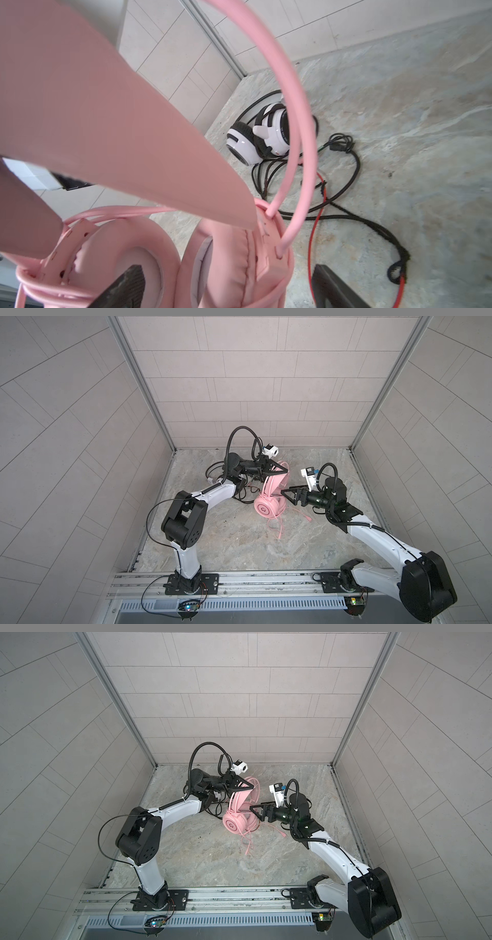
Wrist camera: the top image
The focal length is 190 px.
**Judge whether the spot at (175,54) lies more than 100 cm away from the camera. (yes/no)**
no

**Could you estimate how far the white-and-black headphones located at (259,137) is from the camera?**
about 37.5 cm

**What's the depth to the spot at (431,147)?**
about 27.9 cm

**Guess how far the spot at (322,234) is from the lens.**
about 29.1 cm

